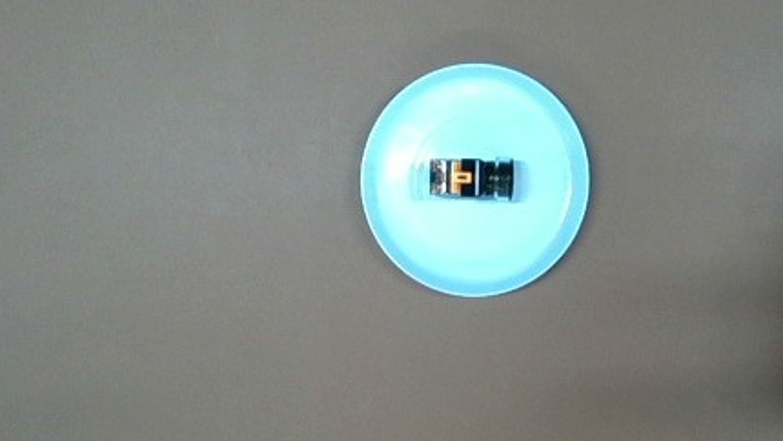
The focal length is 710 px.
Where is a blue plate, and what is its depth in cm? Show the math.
Position in the image: (467, 246)
Edges: (394, 99), (556, 261)
Size in pixels = √((556 - 394)² + (261 - 99)²) = 229 px
Physical size ≈ 18.6 cm
Depth = focal length × physical size / size in pixels = 710 × 18.6 / 229 = 57.7 cm
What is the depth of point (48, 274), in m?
0.62
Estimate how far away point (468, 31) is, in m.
0.57
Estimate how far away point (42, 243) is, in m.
0.61
